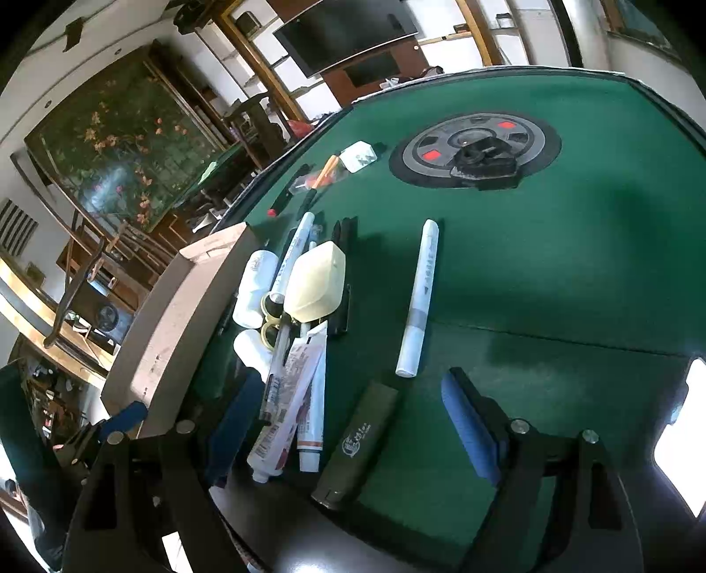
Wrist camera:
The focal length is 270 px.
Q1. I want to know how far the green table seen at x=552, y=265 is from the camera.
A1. 14.7 cm.

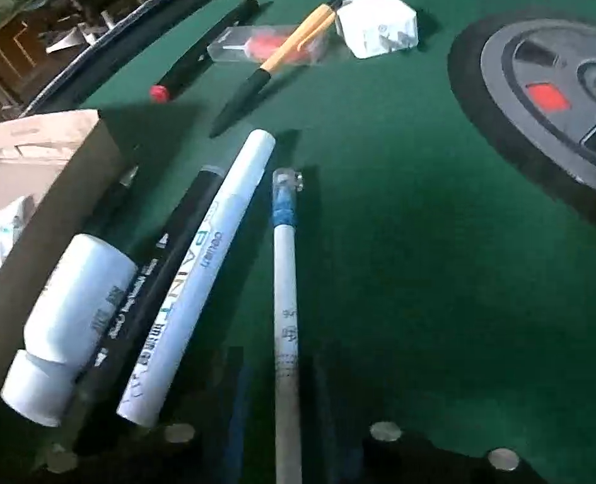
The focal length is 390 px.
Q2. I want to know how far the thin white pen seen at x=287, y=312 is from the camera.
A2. 13.5 cm.

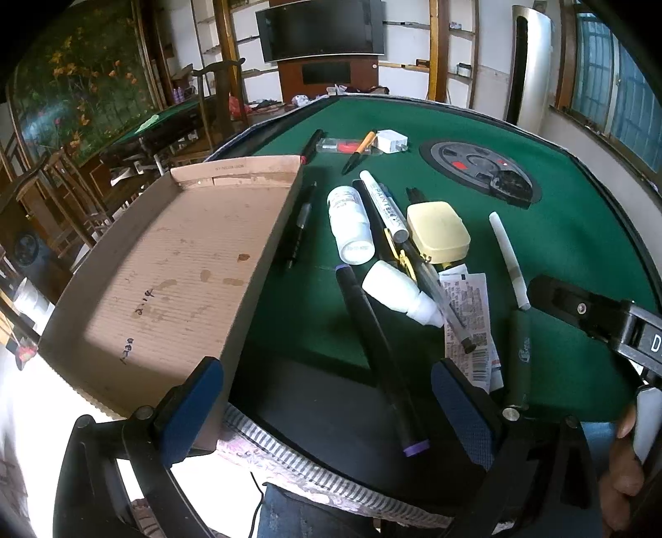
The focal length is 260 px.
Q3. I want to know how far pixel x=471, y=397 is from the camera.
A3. 7.1 cm.

